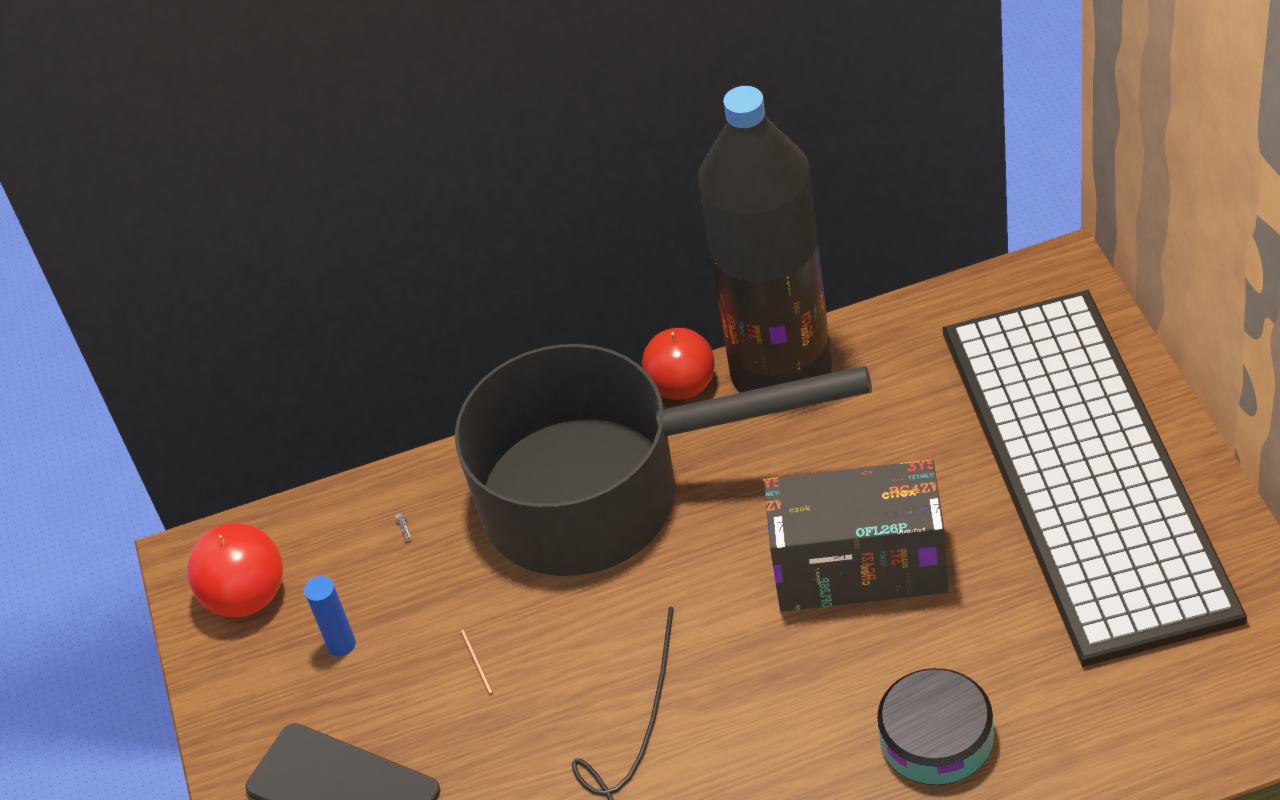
<question>What's the range from the camera to the cylinder at x=330, y=615?</question>
<answer>Roughly 1.86 m.</answer>
<question>The box less wide than 0.27 m?</question>
<answer>Yes.</answer>
